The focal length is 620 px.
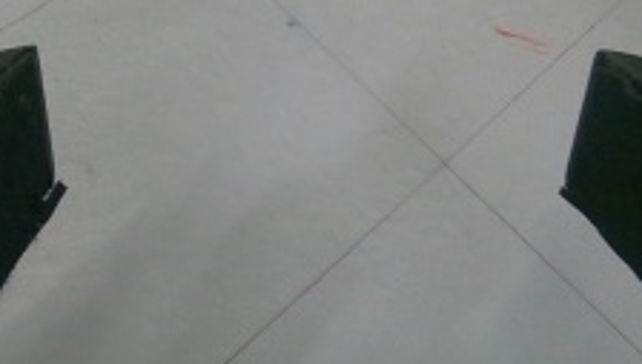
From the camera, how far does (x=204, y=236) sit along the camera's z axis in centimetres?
12.9

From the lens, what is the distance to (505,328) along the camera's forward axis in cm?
13.2

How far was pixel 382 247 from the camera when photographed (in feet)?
0.440

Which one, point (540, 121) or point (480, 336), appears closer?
point (480, 336)

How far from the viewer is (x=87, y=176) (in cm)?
13.0

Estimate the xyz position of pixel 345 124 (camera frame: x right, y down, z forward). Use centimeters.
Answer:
(0.5, -1.3, 14.4)

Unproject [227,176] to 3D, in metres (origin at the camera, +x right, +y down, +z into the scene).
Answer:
(-0.021, -0.001, 0.135)

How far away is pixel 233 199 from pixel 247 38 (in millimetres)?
41

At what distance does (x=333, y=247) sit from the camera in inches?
5.22

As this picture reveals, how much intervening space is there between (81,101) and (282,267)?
59mm

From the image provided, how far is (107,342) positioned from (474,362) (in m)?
0.072

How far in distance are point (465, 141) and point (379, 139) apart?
0.066ft

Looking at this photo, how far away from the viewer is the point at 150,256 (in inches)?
4.96

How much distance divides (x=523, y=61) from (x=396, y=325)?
0.074 metres

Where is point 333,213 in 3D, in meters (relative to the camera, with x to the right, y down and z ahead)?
(0.002, 0.007, 0.135)

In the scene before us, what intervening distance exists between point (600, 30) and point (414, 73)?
0.172ft

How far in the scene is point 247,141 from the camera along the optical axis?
0.139 meters

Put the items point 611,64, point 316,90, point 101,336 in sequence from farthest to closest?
point 316,90 → point 101,336 → point 611,64

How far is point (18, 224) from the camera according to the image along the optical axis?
0.083 m

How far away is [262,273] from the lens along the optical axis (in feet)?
0.421

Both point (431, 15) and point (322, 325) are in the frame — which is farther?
point (431, 15)

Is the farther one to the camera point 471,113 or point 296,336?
point 471,113

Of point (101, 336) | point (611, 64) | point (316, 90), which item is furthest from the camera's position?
point (316, 90)
